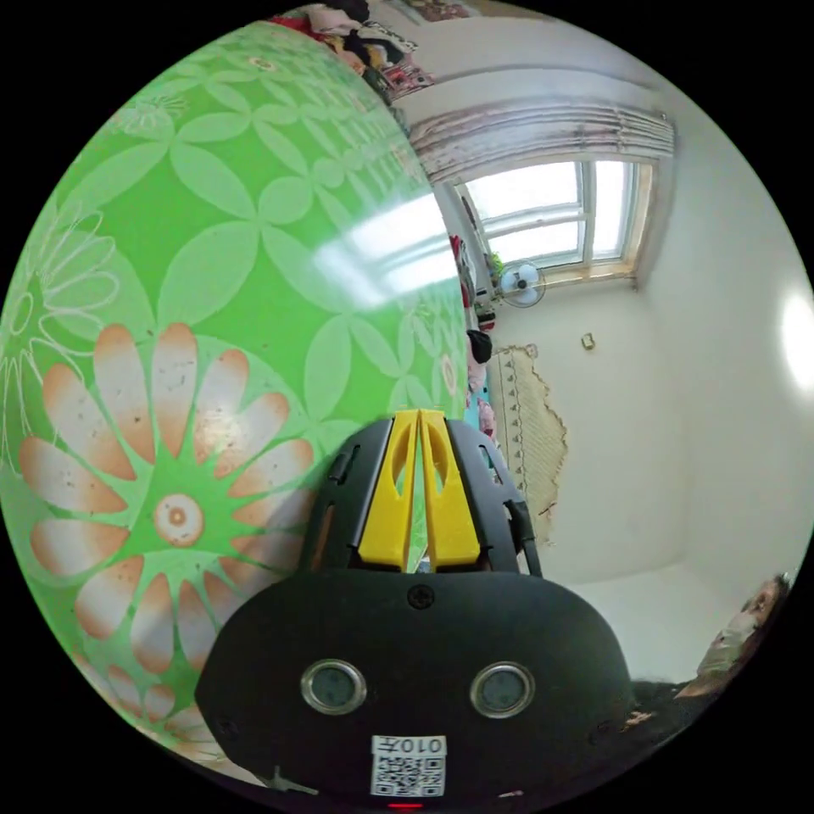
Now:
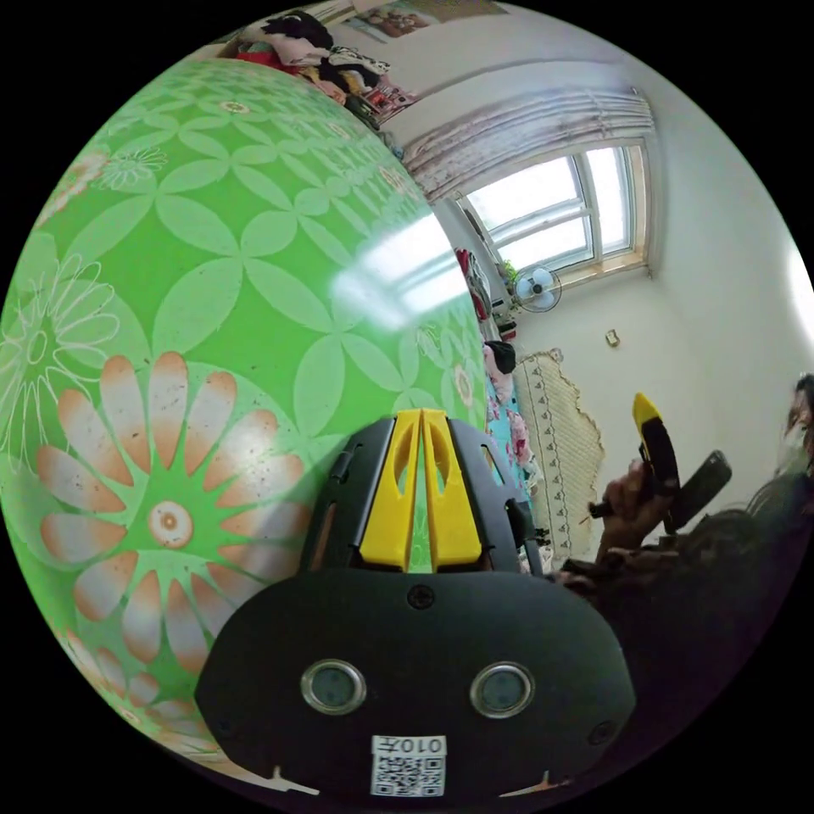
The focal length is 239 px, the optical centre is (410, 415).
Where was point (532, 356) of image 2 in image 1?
[508, 348]
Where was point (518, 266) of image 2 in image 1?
[505, 259]
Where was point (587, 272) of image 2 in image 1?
[573, 275]
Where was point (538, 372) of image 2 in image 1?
[512, 365]
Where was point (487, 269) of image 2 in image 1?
[476, 258]
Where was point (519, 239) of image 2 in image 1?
[510, 233]
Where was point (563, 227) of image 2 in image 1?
[557, 228]
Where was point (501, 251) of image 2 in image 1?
[491, 242]
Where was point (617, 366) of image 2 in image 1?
[589, 369]
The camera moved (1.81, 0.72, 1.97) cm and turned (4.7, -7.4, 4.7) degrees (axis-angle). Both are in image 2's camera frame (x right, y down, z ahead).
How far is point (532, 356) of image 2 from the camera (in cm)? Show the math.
Same point in image 1: (508, 348)
Lens distortion: too large to triangulate
Depth ~ 295.4 cm
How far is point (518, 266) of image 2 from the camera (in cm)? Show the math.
Same point in image 1: (505, 259)
Lens distortion: too large to triangulate
Depth ~ 300.4 cm
